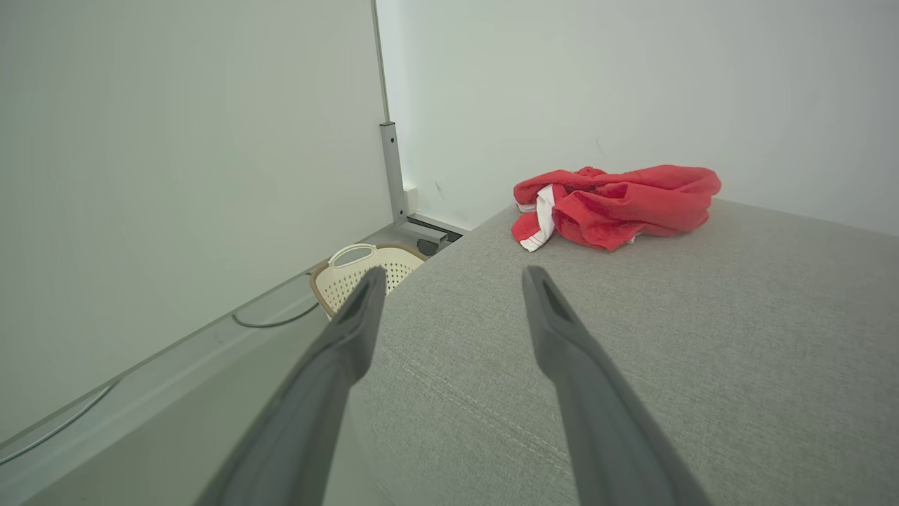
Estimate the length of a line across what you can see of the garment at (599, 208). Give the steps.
True span ~ 20.6 cm
Edges: (521, 210), (709, 206)
Apparent span = sqrt((709 - 521)**2 + (210 - 206)**2) = 188 px
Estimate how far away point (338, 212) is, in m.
0.892
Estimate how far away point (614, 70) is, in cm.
63.5
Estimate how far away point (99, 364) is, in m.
0.577
